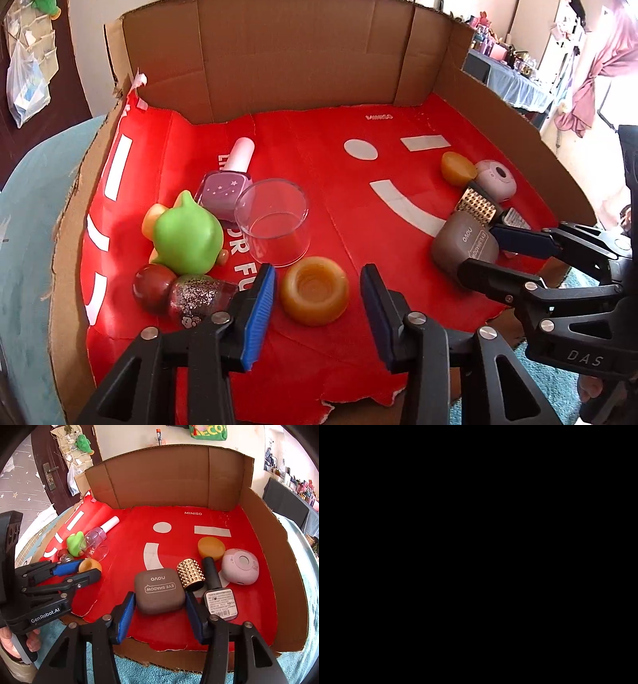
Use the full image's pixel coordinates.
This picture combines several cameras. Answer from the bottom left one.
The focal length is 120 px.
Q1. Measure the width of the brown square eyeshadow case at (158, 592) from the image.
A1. 4.5 cm.

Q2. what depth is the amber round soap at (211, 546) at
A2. 14.7 cm.

